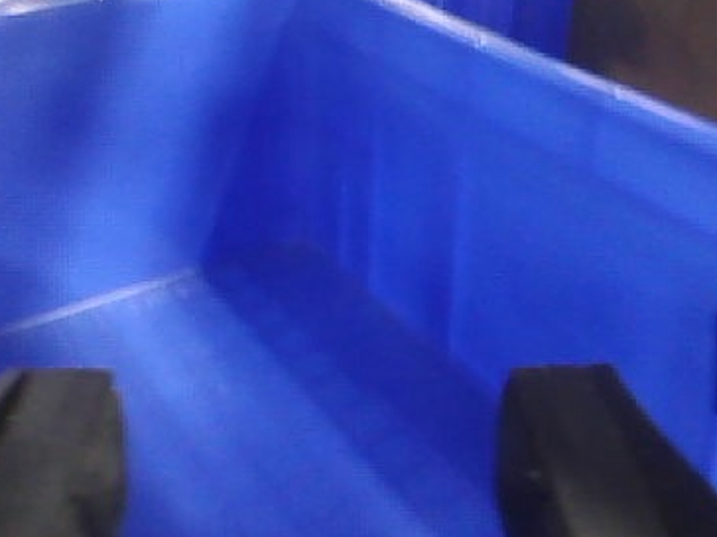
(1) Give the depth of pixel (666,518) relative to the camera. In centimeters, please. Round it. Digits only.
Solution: 9
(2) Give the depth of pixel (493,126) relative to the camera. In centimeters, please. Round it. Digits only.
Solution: 38
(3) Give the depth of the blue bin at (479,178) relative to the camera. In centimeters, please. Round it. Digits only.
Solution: 40
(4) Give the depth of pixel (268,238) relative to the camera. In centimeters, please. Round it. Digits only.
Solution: 53
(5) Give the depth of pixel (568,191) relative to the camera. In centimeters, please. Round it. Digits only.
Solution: 36
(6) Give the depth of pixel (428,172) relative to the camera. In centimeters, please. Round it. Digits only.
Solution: 43
